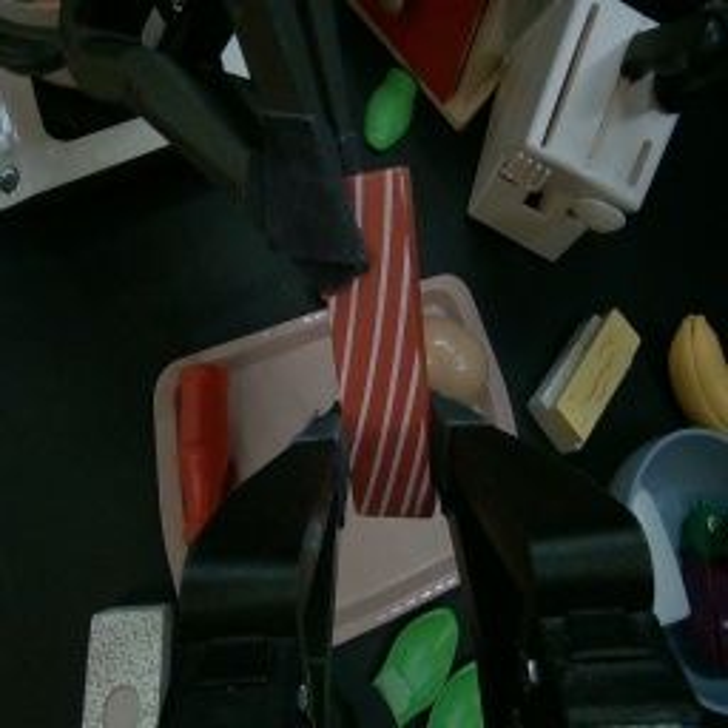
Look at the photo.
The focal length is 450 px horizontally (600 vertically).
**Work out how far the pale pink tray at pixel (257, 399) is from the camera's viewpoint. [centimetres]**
30.5

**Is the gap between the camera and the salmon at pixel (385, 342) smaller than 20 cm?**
yes

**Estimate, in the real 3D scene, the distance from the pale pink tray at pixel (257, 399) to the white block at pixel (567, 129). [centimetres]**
22.5

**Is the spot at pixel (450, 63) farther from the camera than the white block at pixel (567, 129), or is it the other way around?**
spot at pixel (450, 63)

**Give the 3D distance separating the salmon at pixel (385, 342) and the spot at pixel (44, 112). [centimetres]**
32.2

